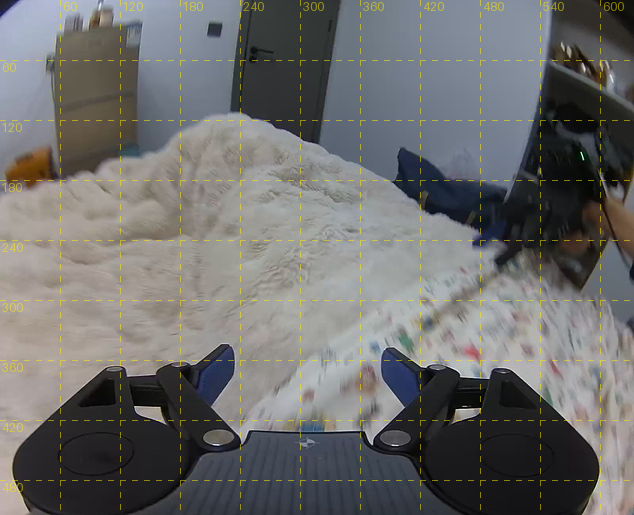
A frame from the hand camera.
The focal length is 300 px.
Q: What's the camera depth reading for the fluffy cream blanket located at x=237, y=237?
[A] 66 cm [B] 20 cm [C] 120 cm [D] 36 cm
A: [D] 36 cm
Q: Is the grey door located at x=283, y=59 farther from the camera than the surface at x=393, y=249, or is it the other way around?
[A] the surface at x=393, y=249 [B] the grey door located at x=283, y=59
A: [B] the grey door located at x=283, y=59
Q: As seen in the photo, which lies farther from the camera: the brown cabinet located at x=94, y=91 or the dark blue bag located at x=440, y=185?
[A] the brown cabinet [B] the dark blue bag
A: [B] the dark blue bag
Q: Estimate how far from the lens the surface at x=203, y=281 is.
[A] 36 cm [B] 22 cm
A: [A] 36 cm
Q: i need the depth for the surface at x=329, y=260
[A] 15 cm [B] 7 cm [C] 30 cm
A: [C] 30 cm
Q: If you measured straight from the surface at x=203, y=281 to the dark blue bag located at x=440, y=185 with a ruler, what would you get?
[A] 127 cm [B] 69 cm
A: [A] 127 cm
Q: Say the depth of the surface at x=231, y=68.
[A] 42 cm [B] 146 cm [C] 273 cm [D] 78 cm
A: [B] 146 cm
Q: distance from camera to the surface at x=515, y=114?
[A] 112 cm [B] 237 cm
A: [A] 112 cm
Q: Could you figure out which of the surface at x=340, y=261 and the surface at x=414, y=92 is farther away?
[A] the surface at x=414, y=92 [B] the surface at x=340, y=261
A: [A] the surface at x=414, y=92
